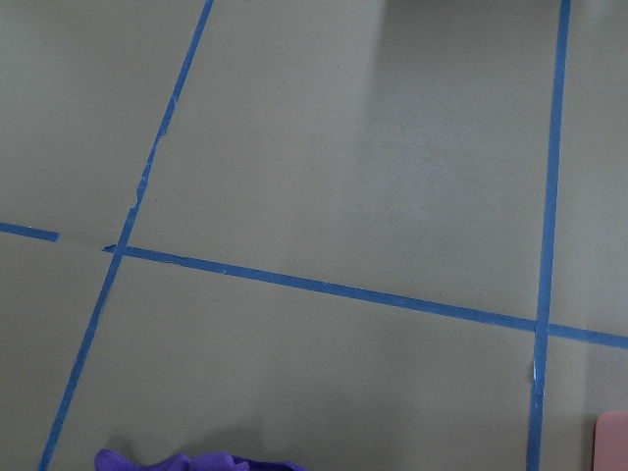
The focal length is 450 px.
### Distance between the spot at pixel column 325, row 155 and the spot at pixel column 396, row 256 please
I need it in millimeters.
126 mm

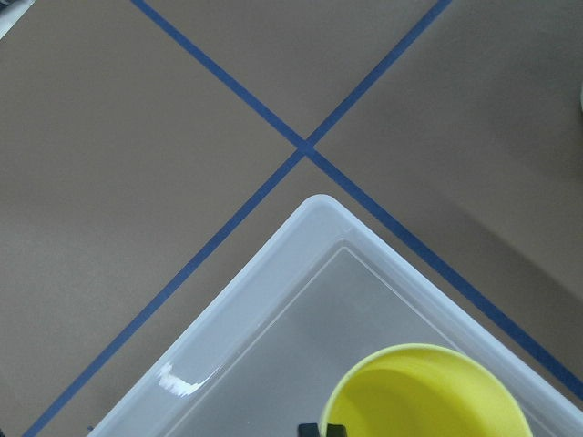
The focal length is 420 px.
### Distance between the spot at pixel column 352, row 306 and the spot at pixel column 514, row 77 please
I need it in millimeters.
228 mm

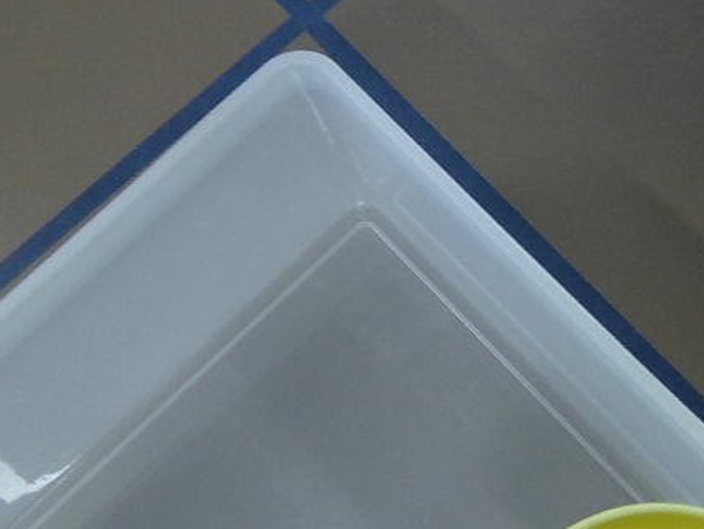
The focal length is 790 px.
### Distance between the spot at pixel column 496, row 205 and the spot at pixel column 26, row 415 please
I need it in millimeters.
179 mm

